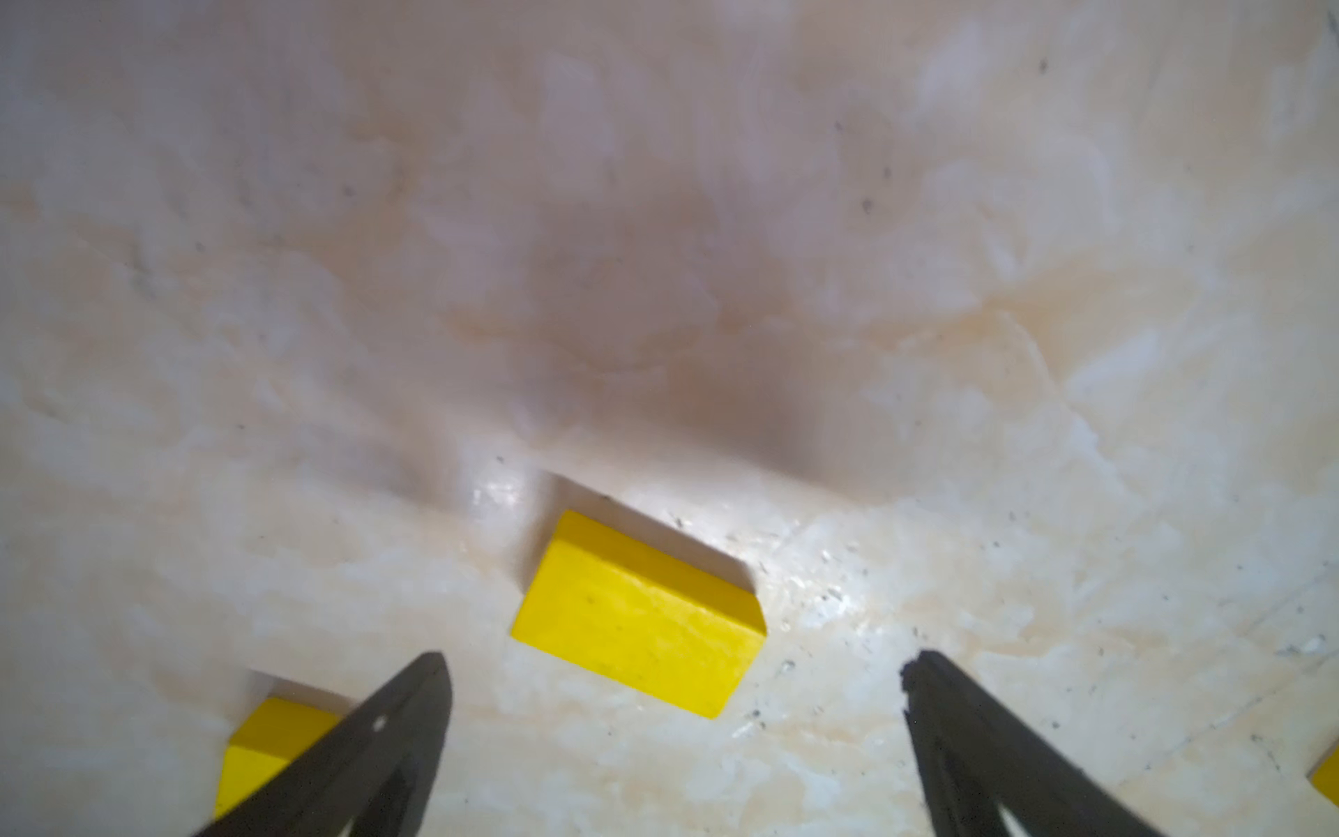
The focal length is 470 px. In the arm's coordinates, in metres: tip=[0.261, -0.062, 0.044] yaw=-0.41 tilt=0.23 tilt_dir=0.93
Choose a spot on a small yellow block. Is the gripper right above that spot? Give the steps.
Small yellow block: pixel (625, 612)
Going straight down, the gripper lands at: (671, 606)
Error right in the picture ~ -0.011 m
Error up in the picture ~ -0.002 m
Picture right, in the arm's axes = (cos(yaw), sin(yaw)) = (cos(-0.41), sin(-0.41)) = (0.917, -0.399)
Picture up, in the arm's axes = (-sin(yaw), cos(yaw)) = (0.399, 0.917)
Move = error right * picture right + error up * picture up = -0.011 * (0.917, -0.399) + (-0.002) * (0.399, 0.917) = (-0.011, 0.003) m
Target = tip + move = (0.261, -0.062) + (-0.011, 0.003) = (0.250, -0.059) m
Length of the move = sqrt((-0.011)**2 + 0.003**2) = 0.011 m
Lined up (within 0.02 m)? 0.011 < 0.02, so yes
